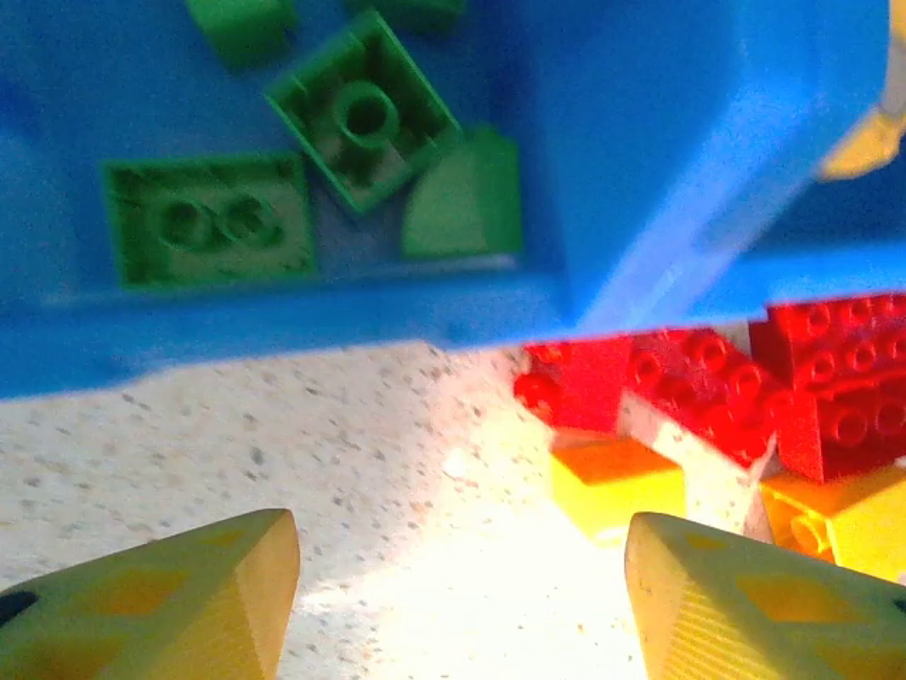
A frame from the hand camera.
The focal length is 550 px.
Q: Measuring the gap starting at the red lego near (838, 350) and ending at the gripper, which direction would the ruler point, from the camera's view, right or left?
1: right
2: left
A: 2
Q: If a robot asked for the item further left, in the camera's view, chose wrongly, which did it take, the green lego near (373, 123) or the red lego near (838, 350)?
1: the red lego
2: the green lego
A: 1
